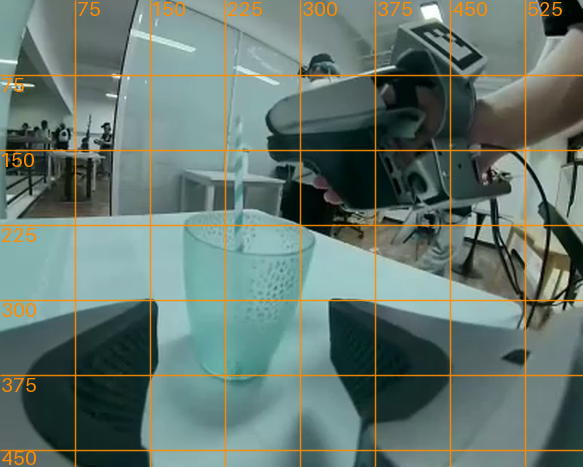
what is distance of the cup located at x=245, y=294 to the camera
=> Roughly 10 centimetres
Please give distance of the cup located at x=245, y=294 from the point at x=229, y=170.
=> Roughly 222 centimetres
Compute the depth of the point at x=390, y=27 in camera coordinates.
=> Roughly 257 centimetres
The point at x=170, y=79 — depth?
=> Roughly 138 centimetres
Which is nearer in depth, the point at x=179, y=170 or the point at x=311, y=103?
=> The point at x=311, y=103
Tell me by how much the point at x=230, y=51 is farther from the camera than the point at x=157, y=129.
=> Roughly 23 centimetres
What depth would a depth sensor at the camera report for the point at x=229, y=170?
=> Roughly 213 centimetres
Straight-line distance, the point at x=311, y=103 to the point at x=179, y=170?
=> Roughly 193 centimetres
